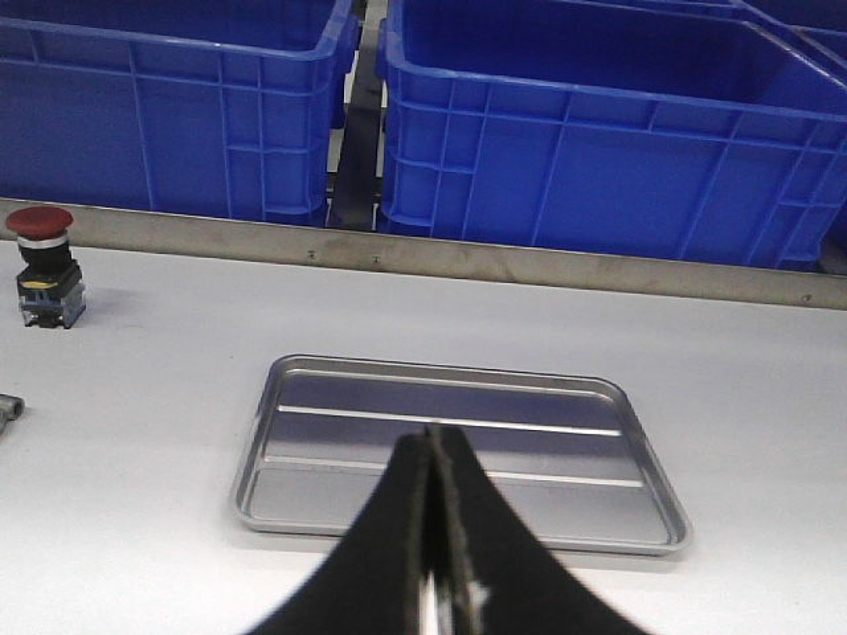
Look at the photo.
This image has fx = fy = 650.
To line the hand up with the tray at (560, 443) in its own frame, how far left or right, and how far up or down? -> Right by 8.1 cm and down by 15.0 cm
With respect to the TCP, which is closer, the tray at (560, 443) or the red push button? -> The tray
